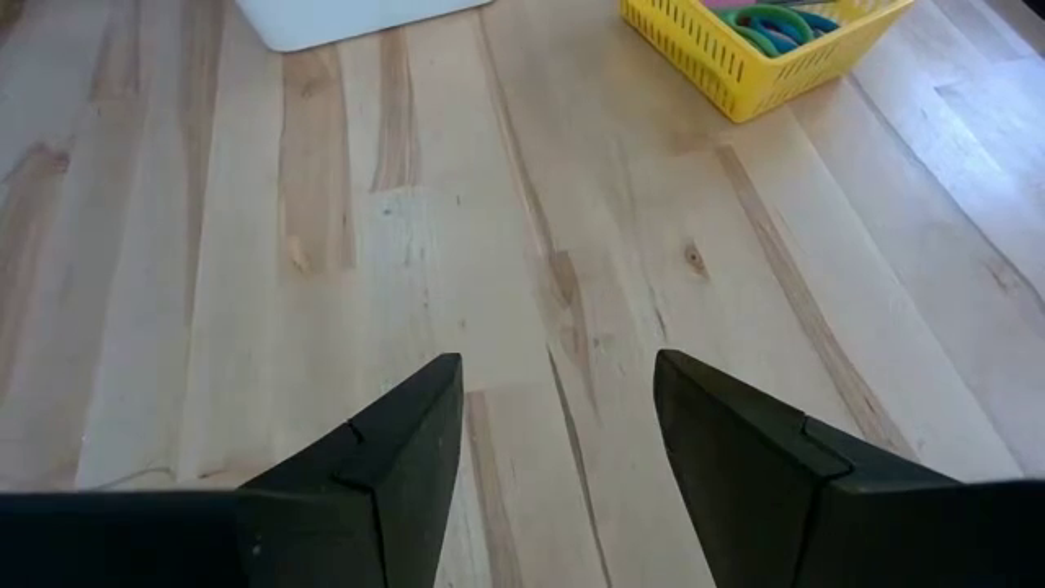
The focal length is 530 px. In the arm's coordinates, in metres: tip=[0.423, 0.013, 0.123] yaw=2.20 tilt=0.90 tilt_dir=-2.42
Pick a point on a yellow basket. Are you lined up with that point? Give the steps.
Yellow basket: at (748, 80)
Going straight down, the gripper lands at: (582, 493)
Offset right in the image ≈ 0.103 m
Offset up in the image ≈ 0.207 m
Image right, in the arm's axes = (cos(yaw), sin(yaw)) = (cos(2.20), sin(2.20)) = (-0.589, 0.808)
Image up, in the arm's axes = (-sin(yaw), cos(yaw)) = (-0.808, -0.589)
Move = offset right · image right + offset up · image up = 0.103 · (-0.589, 0.808) + 0.207 · (-0.808, -0.589) = (-0.228, -0.039) m
New position = tip + move = (0.423, 0.013) + (-0.228, -0.039) = (0.195, -0.026) m
Distance to move = √((-0.228)² + (-0.039)²) = 0.231 m
Lined up (within 0.02 m)? 0.231 ≥ 0.02, so no
